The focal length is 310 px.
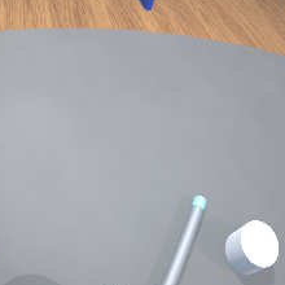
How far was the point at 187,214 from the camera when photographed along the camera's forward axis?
8.87 inches

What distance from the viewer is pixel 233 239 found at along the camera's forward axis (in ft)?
0.689

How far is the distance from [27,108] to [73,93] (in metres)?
0.043

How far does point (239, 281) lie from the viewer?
0.670 feet

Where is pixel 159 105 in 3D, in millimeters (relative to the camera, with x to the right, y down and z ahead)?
(17, -35, 287)

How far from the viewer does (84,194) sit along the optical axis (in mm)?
210

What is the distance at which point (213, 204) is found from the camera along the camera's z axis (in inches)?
9.38

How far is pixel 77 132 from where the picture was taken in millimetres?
241

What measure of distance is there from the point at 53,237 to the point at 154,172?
94 mm

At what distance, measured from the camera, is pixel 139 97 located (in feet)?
0.936

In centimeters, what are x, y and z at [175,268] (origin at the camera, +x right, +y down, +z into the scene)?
(2.3, 8.2, 18.7)

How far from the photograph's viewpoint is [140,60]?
1.057ft
